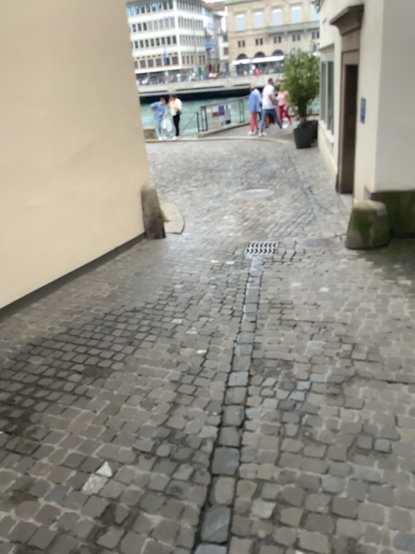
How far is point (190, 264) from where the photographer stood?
4910 mm

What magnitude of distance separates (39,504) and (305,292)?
269cm

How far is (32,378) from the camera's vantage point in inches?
115

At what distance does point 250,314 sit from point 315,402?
1.26m

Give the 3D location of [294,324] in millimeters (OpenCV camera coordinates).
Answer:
(663, 407, 3441)

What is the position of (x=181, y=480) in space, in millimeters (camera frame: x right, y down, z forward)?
(-114, 952, 2064)

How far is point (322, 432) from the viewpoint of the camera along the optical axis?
2.26 meters

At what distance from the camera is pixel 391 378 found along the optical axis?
8.68ft

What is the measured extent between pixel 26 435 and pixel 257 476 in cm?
124

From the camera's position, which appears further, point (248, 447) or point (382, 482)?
point (248, 447)

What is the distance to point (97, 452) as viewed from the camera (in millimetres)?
2246

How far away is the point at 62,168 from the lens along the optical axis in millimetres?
4359

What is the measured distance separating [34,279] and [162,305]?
1217 millimetres

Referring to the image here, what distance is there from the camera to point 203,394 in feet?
8.83

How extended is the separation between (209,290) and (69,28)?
2838 millimetres

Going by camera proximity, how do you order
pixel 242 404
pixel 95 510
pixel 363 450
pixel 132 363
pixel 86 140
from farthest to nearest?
pixel 86 140
pixel 132 363
pixel 242 404
pixel 363 450
pixel 95 510

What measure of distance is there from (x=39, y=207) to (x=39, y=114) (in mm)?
819

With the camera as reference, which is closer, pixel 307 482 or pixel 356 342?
pixel 307 482

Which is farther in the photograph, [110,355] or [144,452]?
[110,355]

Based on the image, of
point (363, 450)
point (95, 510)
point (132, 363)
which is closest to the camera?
point (95, 510)

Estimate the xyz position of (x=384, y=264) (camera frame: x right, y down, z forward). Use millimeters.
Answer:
(1740, -67, 4430)

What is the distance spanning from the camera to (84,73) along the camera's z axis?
4652 mm

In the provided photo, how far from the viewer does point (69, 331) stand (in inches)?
139
